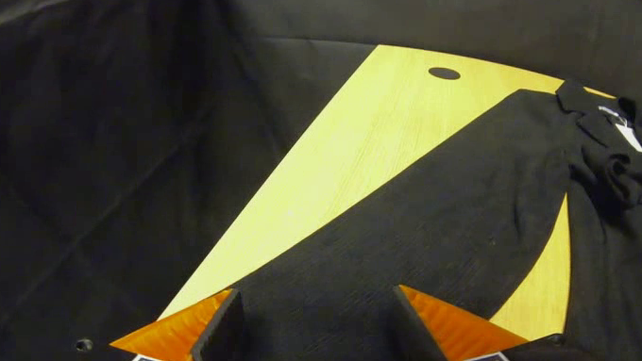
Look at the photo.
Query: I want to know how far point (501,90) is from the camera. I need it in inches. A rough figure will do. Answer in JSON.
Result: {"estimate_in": 15}
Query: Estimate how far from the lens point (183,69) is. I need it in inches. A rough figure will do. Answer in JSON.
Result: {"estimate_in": 21}
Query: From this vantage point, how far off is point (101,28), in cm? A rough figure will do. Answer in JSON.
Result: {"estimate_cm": 32}
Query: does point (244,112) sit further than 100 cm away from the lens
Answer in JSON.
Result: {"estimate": false}
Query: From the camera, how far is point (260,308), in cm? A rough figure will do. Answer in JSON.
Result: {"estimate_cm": 14}
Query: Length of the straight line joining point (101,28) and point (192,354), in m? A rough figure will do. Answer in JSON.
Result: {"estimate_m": 0.52}
